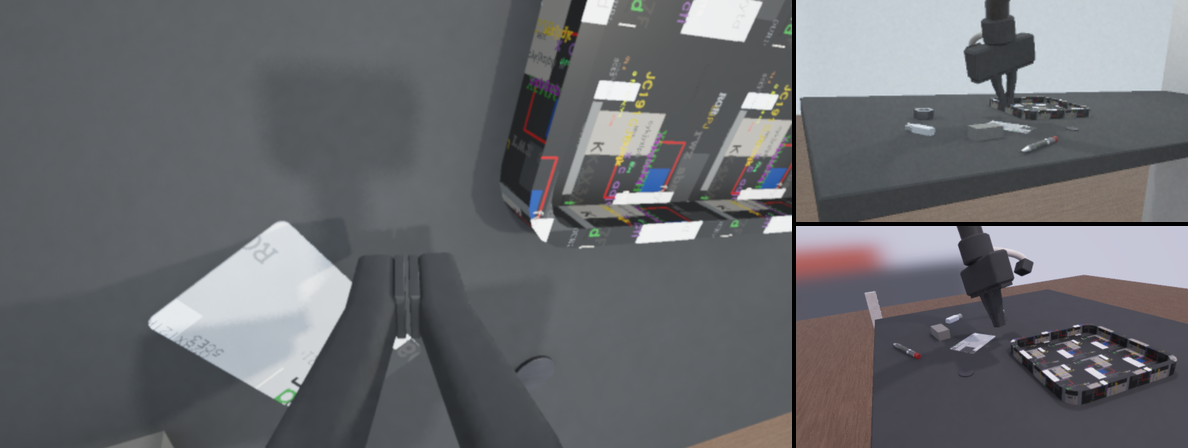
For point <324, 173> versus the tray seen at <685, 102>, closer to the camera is point <324, 173>.
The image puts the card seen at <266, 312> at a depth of 0.15 m.
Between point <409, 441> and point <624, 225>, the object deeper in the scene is point <409, 441>.
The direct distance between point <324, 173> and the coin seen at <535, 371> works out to 0.15 m.
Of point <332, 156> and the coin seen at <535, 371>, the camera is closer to point <332, 156>.
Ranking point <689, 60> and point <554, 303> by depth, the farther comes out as point <554, 303>.
